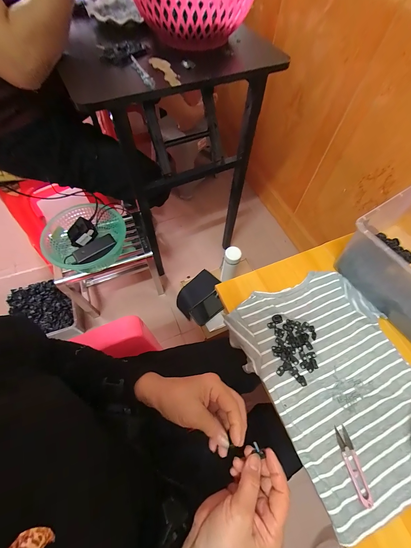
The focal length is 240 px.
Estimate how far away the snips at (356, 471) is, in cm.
37.6
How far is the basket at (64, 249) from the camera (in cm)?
76.0
